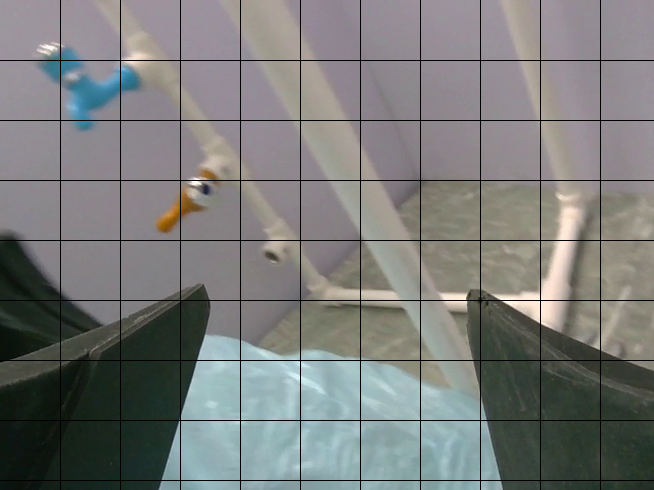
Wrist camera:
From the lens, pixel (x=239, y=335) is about 79.7 cm away.
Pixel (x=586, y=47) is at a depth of 52.8 cm.
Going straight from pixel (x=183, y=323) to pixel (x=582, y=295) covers 52.2 cm.
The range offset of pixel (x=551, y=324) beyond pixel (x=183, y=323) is 34.5 cm.
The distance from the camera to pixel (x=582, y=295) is 51.7 cm.
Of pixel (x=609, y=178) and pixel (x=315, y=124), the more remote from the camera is pixel (x=609, y=178).
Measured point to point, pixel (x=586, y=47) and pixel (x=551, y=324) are 34.5 cm apart.
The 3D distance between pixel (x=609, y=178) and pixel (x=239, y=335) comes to 64.5 cm.
